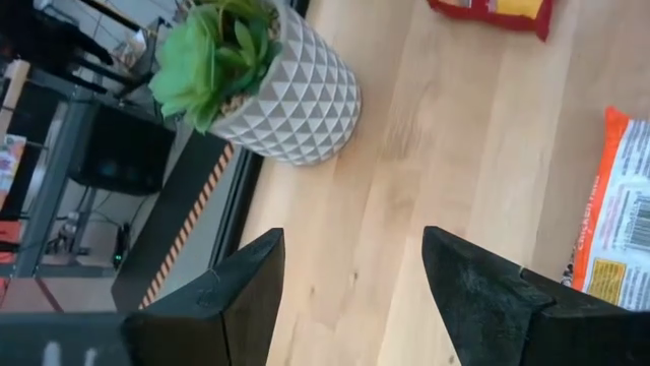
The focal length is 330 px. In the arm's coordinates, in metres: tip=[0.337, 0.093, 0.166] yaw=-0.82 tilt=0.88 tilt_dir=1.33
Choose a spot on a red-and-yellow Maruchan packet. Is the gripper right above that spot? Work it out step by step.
Red-and-yellow Maruchan packet: at (612, 250)
Where the gripper would land: (470, 276)
Offset right in the image ≈ 0.083 m
Offset up in the image ≈ 0.009 m
Image right, in the arm's axes = (cos(yaw), sin(yaw)) = (cos(-0.82), sin(-0.82)) = (0.682, -0.731)
Image up, in the arm's axes = (-sin(yaw), cos(yaw)) = (0.731, 0.682)
Move = offset right × image right + offset up × image up = 0.083 × (0.682, -0.731) + 0.009 × (0.731, 0.682) = (0.063, -0.055) m
New position = tip + move = (0.337, 0.093) + (0.063, -0.055) = (0.400, 0.038) m
Distance to move = √(0.063² + (-0.055)²) = 0.084 m
Lined up (within 0.02 m)? 0.084 ≥ 0.02, so no
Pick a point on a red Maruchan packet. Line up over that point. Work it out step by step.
Red Maruchan packet: at (513, 14)
Where the gripper would land: (470, 276)
Offset right in the image ≈ 0.066 m
Offset up in the image ≈ 0.188 m
Image right, in the arm's axes = (cos(yaw), sin(yaw)) = (cos(-0.82), sin(-0.82)) = (0.682, -0.731)
Image up, in the arm's axes = (-sin(yaw), cos(yaw)) = (0.731, 0.682)
Move = offset right × image right + offset up × image up = 0.066 × (0.682, -0.731) + 0.188 × (0.731, 0.682) = (0.182, 0.080) m
New position = tip + move = (0.337, 0.093) + (0.182, 0.080) = (0.519, 0.173) m
Distance to move = √(0.182² + 0.080²) = 0.199 m
Lined up before the move (within 0.02 m)? 0.199 ≥ 0.02, so no
